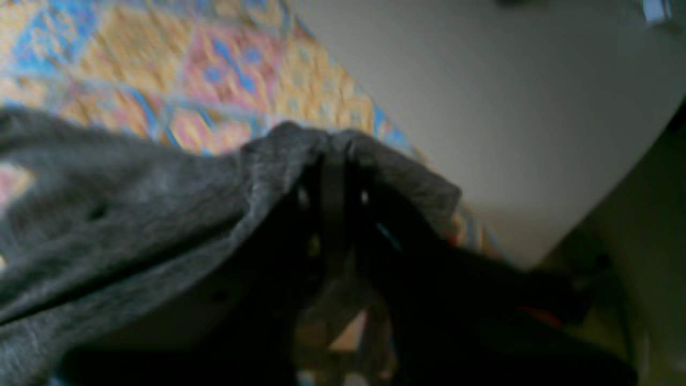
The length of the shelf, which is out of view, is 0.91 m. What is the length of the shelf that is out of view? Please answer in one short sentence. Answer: The length of the shelf is 0.91 m.
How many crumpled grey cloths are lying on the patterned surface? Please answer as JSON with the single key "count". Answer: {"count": 1}
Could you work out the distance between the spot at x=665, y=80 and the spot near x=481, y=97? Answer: 234 mm
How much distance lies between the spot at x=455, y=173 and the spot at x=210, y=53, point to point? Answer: 249 mm
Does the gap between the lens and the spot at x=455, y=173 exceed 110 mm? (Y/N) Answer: Y
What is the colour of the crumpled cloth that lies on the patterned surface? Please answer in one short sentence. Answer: The crumpled cloth is dark grey.
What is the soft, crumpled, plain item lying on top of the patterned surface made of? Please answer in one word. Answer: Fabric
